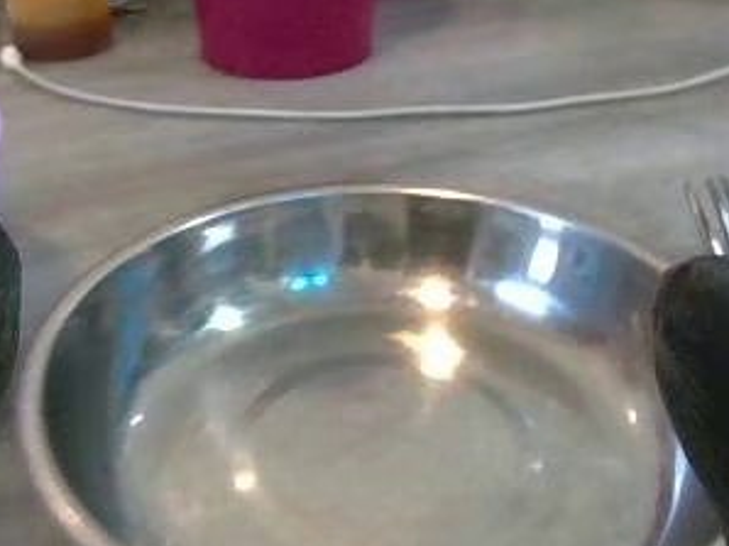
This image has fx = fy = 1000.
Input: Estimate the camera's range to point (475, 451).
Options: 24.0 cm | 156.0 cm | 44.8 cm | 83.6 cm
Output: 24.0 cm
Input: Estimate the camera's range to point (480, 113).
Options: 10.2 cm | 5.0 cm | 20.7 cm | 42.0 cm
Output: 42.0 cm
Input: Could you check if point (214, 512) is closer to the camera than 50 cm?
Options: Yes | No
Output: Yes
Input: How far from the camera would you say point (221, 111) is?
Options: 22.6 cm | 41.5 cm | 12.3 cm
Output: 41.5 cm
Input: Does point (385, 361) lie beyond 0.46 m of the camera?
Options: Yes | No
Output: No
